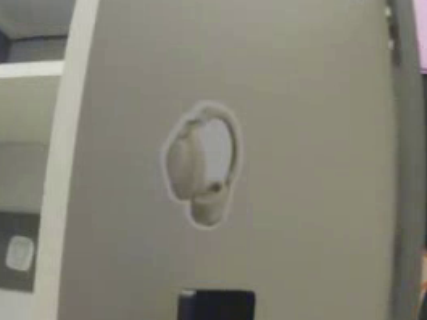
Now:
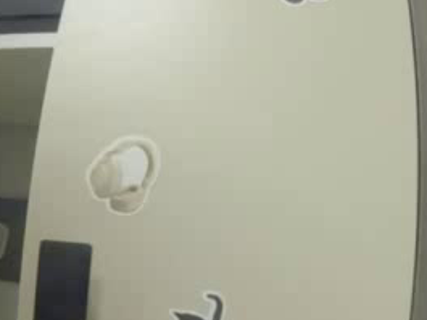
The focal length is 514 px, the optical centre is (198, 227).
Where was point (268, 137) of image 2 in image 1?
hidden
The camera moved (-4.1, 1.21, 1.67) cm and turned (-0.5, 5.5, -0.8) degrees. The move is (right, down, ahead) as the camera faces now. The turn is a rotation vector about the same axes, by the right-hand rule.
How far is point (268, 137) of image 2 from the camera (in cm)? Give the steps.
Same point in image 1: hidden, so can't triangulate
Estimated depth ≈ 33.2 cm
